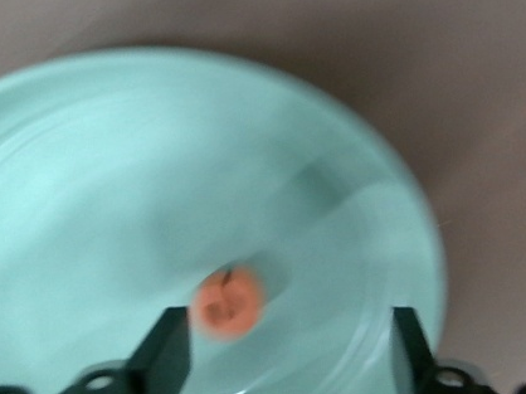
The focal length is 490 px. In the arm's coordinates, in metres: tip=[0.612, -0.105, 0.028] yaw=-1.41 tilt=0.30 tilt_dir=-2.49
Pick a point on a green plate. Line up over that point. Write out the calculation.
Green plate: at (95, 181)
Going straight down, the gripper lands at: (284, 282)
Gap right in the image ≈ -0.062 m
Gap up in the image ≈ 0.049 m
Image right, in the arm's axes = (cos(yaw), sin(yaw)) = (cos(-1.41), sin(-1.41)) = (0.160, -0.987)
Image up, in the arm's axes = (-sin(yaw), cos(yaw)) = (0.987, 0.160)
Move = gap right * image right + gap up * image up = -0.062 * (0.160, -0.987) + 0.049 * (0.987, 0.160) = (0.038, 0.069) m
Target = tip + move = (0.612, -0.105) + (0.038, 0.069) = (0.650, -0.036) m
Length of the move = sqrt(0.038^2 + 0.069^2) = 0.079 m
Already lined up (within 0.02 m)? 0.079 >= 0.02, so no
